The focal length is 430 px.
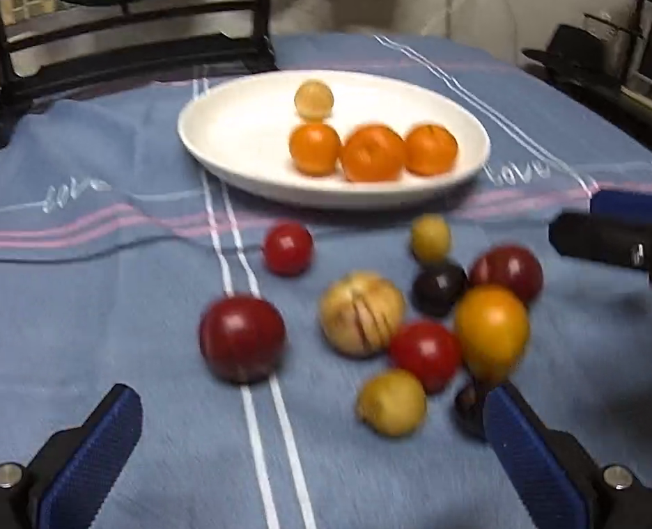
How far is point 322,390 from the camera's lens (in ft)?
0.602

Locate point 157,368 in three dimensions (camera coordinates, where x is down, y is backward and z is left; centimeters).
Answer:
(4.8, -18.2, 7.7)

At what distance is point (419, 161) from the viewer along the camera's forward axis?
0.304 meters

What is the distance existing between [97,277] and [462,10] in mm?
1325

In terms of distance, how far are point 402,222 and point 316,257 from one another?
65 mm

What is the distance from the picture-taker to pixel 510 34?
1.195m

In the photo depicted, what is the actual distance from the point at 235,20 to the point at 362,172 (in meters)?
0.988

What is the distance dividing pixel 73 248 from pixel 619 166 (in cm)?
49.8

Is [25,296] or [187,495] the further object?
[25,296]

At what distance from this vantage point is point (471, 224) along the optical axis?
0.902 ft

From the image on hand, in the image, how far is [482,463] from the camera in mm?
154

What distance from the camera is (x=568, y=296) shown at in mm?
232

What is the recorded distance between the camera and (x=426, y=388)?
175 mm

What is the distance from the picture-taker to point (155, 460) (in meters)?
0.148

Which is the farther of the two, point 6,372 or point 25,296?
point 25,296

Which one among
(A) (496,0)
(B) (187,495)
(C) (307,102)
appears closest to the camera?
(B) (187,495)

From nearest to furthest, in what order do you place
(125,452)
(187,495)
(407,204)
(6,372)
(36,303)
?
1. (125,452)
2. (187,495)
3. (6,372)
4. (36,303)
5. (407,204)

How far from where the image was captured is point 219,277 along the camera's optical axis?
0.224 metres

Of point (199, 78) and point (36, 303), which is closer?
point (36, 303)

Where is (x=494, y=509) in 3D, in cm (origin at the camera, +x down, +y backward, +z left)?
(9.6, -13.8, -6.7)

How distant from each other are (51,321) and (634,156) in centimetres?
57.7

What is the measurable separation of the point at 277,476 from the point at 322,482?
0.056 feet

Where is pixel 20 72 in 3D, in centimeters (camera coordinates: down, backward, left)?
(-54.3, -88.6, 85.3)
